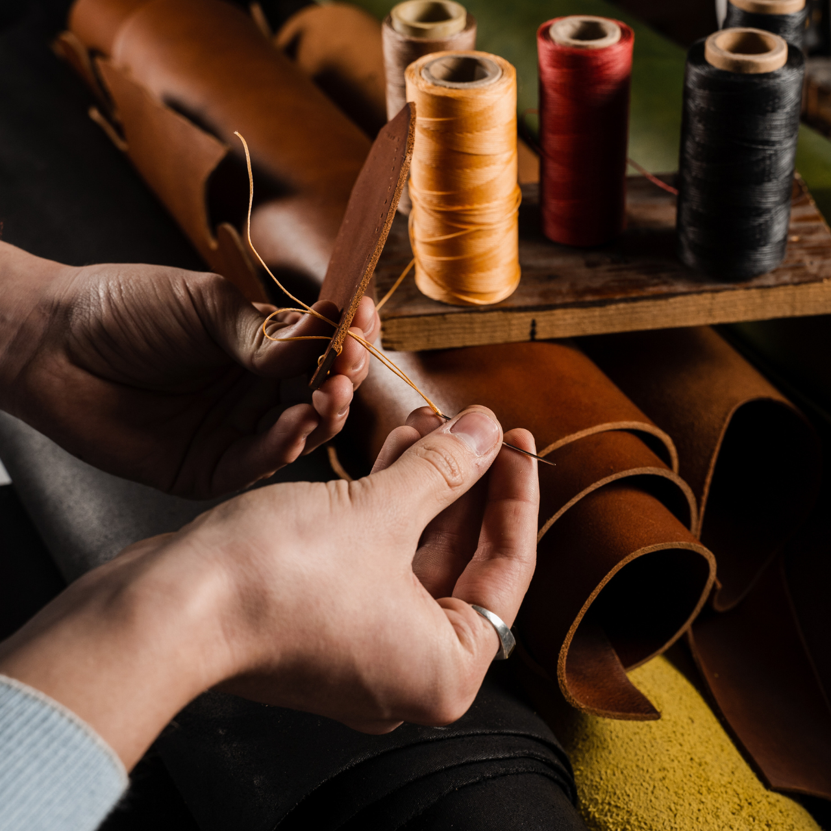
The true length of the spool of thread located at (463,176), not its pixel size, is 4 inches.
The longest side of the black thread spool located at (737,151) is approximately 4 inches.
The maximum extent of the red thread spool located at (583,126) is roughly 3 inches.
